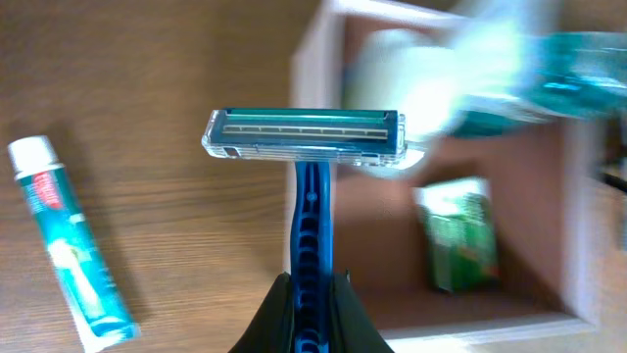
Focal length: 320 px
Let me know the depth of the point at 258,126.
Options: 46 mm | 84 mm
84 mm
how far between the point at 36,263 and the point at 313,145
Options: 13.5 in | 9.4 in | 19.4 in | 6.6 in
9.4 in
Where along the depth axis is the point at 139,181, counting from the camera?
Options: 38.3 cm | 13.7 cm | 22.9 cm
22.9 cm
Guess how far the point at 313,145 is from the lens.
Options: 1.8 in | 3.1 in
3.1 in
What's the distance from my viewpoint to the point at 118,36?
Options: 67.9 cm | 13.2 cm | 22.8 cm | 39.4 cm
22.8 cm
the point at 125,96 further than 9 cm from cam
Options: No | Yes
Yes
